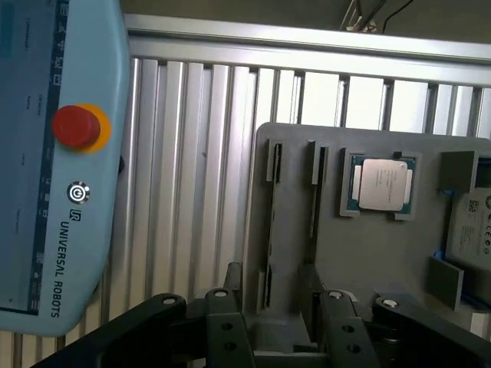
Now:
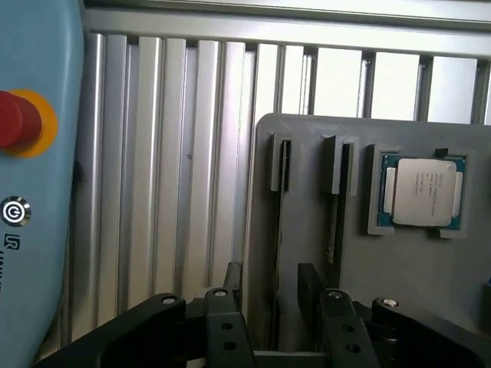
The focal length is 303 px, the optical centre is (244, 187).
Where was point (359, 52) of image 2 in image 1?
[337, 76]
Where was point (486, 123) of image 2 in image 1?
[434, 133]
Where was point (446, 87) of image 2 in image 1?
[404, 104]
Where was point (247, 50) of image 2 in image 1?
[250, 73]
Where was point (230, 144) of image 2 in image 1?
[236, 146]
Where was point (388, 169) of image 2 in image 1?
[356, 166]
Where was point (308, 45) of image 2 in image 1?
[297, 70]
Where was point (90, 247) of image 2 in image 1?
[126, 223]
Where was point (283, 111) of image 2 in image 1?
[277, 121]
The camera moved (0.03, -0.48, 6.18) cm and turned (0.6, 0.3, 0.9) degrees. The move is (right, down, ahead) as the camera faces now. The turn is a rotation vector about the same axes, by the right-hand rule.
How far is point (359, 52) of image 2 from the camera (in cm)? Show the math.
Same point in image 1: (337, 76)
Lens distortion: small
Without the rotation = (337, 76) rotated by (-0.6, -0.3, -0.9) degrees = (333, 78)
Disparity in x = 333 − 359 = -26 px
Pixels from centre = 333 − 244 = 89 px
Depth = (focal length × move right − pixels from centre × move ahead) / disparity = (303 × 0.03 − 89 × 6.18) / (-26) = (9.09 − 550.02) / (-26) = -540.93 / (-26) = 20.8 cm
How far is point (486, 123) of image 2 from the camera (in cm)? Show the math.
Same point in image 1: (434, 133)
Lens distortion: small
Without the rotation = (434, 133) rotated by (-0.6, -0.3, -0.9) degrees = (431, 133)
Disparity in x = 431 − 486 = -55 px
Pixels from centre = 431 − 244 = 187 px
Depth = (focal length × move right − pixels from centre × move ahead) / disparity = (303 × 0.03 − 187 × 6.18) / (-55) = (9.09 − 1155.66) / (-55) = -1146.57 / (-55) = 20.8 cm
